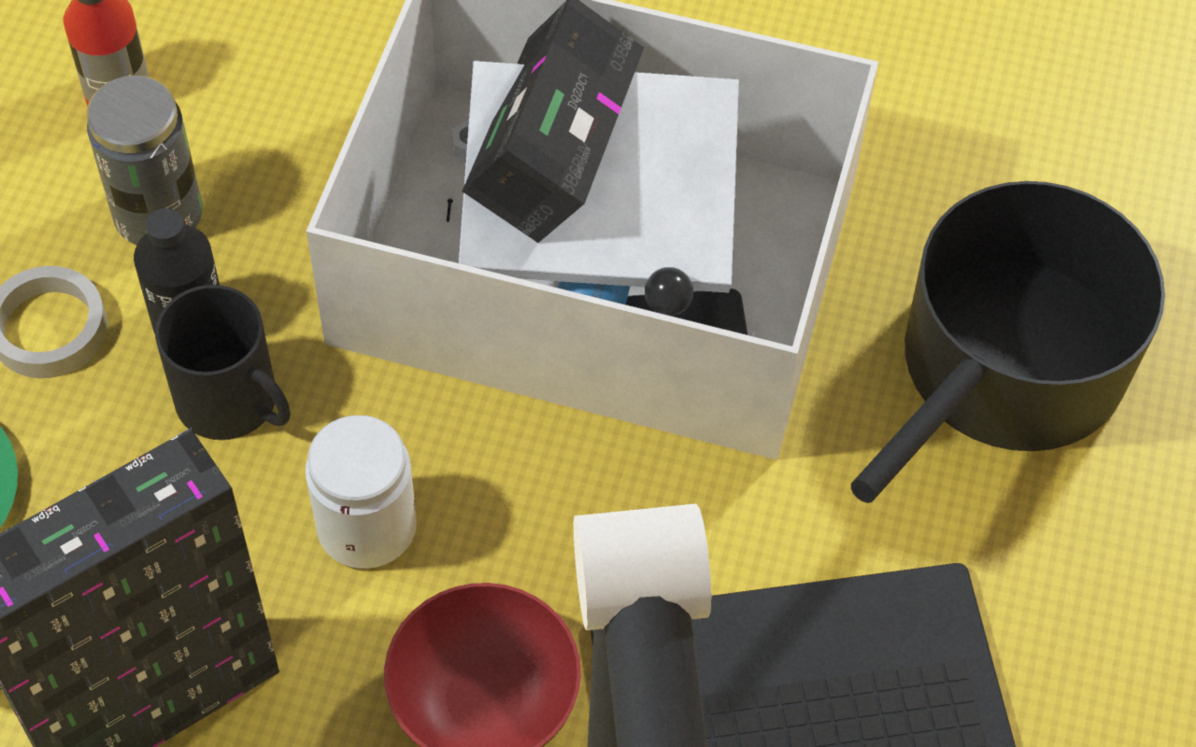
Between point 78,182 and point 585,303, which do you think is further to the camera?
point 78,182

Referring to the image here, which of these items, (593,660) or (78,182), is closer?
(593,660)

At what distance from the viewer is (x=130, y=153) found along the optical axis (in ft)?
5.951

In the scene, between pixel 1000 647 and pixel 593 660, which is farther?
pixel 1000 647

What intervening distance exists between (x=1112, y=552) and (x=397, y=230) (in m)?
0.675

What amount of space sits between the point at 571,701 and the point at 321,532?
24.9 centimetres

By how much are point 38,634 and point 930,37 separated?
1046 mm

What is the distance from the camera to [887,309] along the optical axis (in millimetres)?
1913

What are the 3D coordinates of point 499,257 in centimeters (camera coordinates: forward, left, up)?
(178.8, 8.0, 9.5)

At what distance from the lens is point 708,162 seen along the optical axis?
182.2cm

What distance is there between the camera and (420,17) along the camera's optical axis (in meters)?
1.908

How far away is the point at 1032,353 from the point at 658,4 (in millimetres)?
502

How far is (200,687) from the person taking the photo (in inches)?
65.34

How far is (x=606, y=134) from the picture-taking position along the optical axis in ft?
5.868

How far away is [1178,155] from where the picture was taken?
200.7 centimetres

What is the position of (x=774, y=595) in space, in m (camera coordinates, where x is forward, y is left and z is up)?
(1.756, -0.141, -0.178)

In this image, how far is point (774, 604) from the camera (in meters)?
1.751
